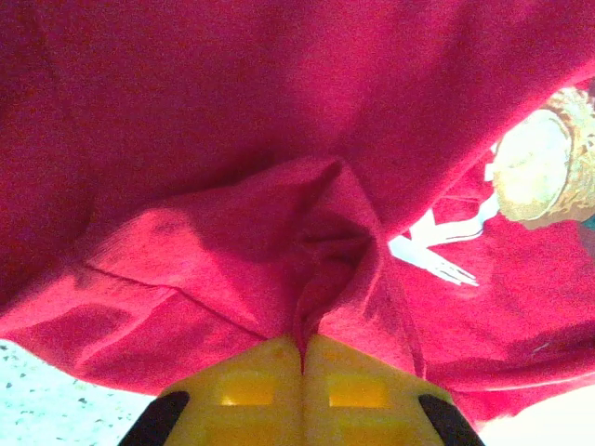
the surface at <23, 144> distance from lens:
9.8 cm.
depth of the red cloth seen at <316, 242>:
11.2 cm.
